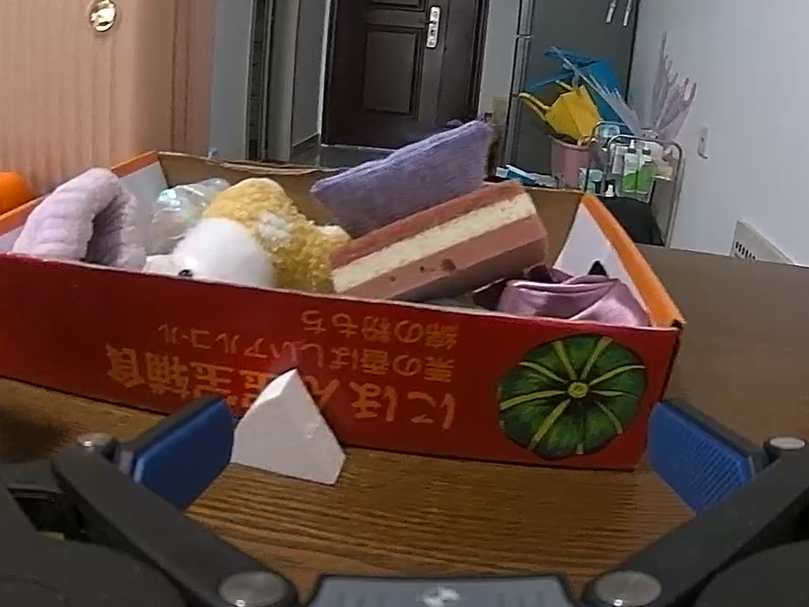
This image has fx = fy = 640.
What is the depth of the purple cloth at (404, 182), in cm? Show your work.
Real size ≈ 8.8 cm
Edges: (330, 212), (488, 149)
Size in pixels = √((488 - 330)² + (212 - 149)²) = 170 px
Distance = focal length × real size / size in pixels = 640 × 8.8 / 170 = 33.1 cm
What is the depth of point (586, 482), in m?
0.249
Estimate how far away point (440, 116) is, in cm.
474.2
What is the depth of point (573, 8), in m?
2.799
